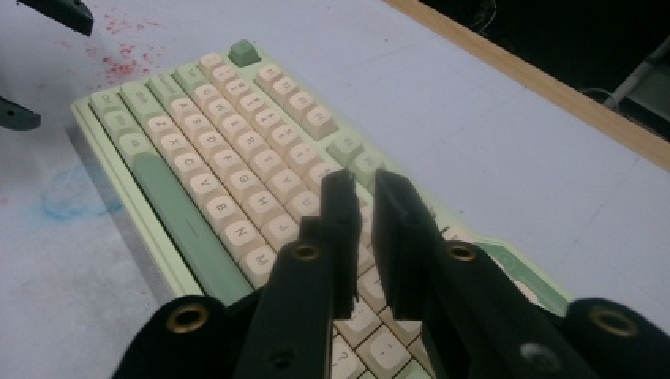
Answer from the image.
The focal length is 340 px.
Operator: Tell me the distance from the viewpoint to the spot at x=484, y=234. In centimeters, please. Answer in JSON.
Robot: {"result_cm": 23.1}
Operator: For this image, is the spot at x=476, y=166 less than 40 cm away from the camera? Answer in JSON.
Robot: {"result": true}
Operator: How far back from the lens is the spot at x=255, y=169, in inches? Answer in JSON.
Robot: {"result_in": 7.9}
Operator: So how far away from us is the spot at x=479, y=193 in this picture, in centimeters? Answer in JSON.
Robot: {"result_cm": 25.4}
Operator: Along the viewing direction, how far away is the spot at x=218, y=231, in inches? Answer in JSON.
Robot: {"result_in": 6.9}
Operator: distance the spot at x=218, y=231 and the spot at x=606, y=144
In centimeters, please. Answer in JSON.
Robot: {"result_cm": 34.8}
